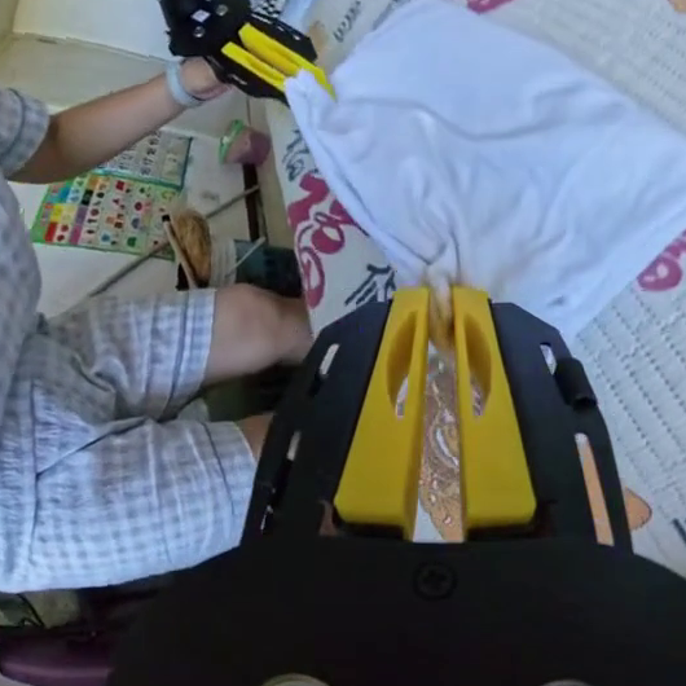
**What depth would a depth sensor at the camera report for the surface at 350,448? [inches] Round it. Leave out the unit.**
3

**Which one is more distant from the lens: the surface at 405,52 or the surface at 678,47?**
surface at 405,52

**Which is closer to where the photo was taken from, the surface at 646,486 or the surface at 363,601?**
surface at 363,601

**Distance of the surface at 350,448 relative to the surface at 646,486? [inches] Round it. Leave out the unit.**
6

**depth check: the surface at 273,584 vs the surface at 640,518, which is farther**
surface at 640,518

